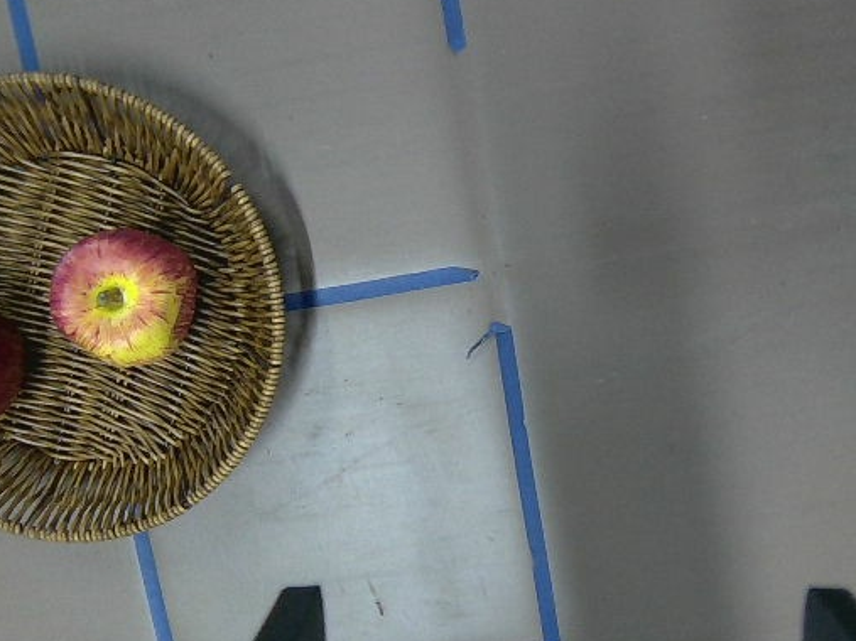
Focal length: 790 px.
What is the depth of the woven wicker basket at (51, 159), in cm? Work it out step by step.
Real size ≈ 24.1 cm
Edges: (110, 88), (110, 537)
Size in pixels = 537 − 88 = 449 px
Distance = focal length × real size / size in pixels = 790 × 24.1 / 449 = 42.4 cm
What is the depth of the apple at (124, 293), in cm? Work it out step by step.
Real size ≈ 6.7 cm
Edges: (94, 355), (154, 234)
Size in pixels = √((154 − 94)² + (355 − 234)²) = 135 px
Distance = focal length × real size / size in pixels = 790 × 6.7 / 135 = 39.2 cm
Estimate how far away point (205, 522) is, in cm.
47.7
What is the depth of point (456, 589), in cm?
48.1
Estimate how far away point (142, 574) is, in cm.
48.4
